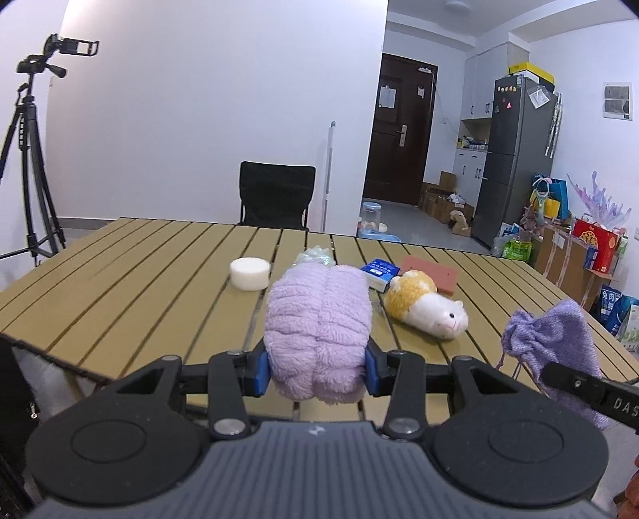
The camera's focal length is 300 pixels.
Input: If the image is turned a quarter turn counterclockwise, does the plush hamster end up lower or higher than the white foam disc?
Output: Higher
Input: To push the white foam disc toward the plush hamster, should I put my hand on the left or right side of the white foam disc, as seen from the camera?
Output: Left
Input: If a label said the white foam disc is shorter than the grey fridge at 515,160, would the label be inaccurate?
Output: No
